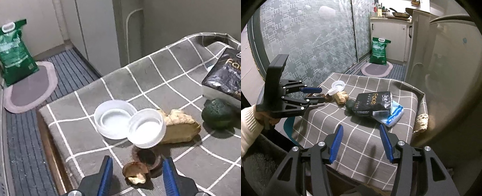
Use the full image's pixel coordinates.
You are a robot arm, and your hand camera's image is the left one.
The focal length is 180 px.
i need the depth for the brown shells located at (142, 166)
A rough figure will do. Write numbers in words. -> Twelve centimetres.
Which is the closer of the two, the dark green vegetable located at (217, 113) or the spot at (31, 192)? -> The dark green vegetable located at (217, 113).
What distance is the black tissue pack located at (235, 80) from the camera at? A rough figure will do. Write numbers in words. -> Fifteen centimetres.
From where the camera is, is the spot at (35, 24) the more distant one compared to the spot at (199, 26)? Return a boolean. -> True
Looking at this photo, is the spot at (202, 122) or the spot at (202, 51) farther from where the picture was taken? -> The spot at (202, 51).
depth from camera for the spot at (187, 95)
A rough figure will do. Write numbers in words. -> Nineteen centimetres.
